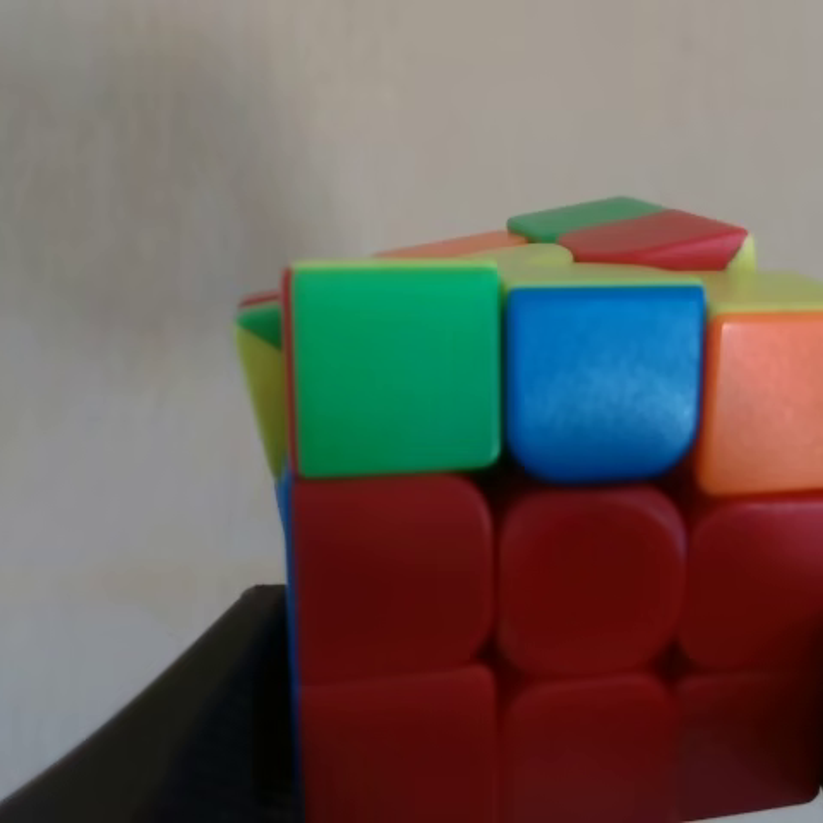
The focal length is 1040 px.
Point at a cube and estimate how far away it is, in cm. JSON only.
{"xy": [393, 350], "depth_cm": 8.2}
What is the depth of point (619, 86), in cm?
23.3
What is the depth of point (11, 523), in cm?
22.8
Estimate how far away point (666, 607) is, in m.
0.09
